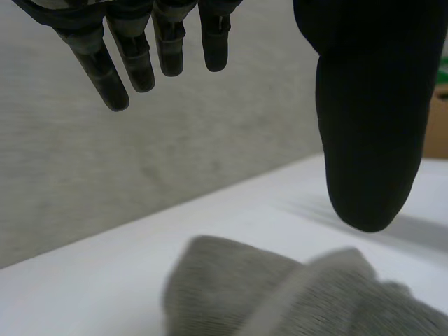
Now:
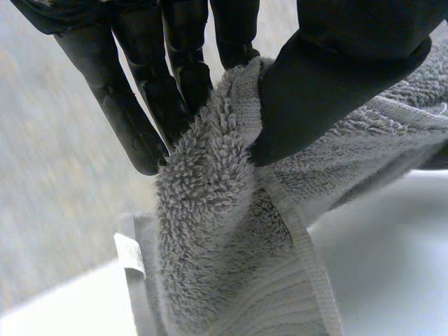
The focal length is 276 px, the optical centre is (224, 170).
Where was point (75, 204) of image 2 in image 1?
out of view
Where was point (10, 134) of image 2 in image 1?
out of view
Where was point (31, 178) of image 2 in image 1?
out of view
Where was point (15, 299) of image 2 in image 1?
out of view
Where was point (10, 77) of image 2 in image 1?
out of view
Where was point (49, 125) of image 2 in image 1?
out of view
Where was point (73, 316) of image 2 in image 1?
out of view
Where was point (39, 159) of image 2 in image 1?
out of view
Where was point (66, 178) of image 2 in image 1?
out of view
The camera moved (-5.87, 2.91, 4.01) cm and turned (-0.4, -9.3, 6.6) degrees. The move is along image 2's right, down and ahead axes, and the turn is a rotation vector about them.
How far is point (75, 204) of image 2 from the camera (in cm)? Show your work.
Same point in image 1: out of view, so can't triangulate
Estimated depth ≈ 56.0 cm
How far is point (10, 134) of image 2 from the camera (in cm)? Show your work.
Same point in image 1: out of view, so can't triangulate
Estimated depth ≈ 51.2 cm
